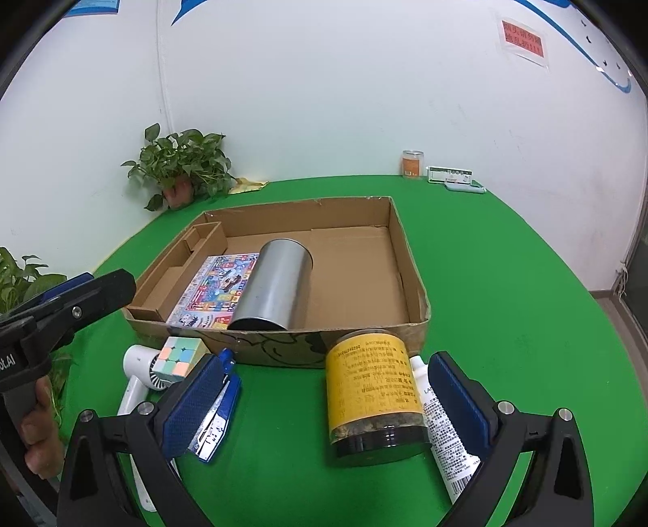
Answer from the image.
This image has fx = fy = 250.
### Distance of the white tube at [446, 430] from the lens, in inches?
About 6.8 inches.

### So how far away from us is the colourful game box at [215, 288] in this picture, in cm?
About 36.4 centimeters.

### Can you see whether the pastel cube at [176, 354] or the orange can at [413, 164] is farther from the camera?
The orange can.

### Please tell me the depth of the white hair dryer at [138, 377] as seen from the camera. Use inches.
About 9.4 inches.

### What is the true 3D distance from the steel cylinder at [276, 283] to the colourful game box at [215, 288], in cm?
About 13.4 centimeters.

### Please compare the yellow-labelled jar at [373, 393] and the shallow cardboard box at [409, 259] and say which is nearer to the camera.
The yellow-labelled jar.

